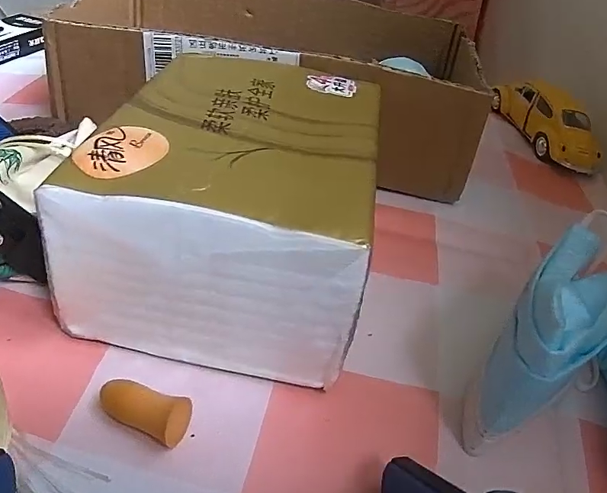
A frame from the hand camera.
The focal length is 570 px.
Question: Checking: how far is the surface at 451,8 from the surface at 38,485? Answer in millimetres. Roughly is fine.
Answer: around 849mm

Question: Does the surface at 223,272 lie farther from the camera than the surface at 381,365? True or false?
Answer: false

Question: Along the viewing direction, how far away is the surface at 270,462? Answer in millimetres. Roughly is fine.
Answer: around 152mm

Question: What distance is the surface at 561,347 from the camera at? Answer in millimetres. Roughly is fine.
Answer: around 137mm

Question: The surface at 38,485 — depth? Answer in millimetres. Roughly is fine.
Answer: around 132mm

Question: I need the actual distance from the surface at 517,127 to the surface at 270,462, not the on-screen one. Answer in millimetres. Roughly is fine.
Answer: around 340mm

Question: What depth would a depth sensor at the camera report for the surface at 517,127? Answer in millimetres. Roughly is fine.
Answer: around 404mm

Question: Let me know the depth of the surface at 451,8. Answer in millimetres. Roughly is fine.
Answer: around 798mm

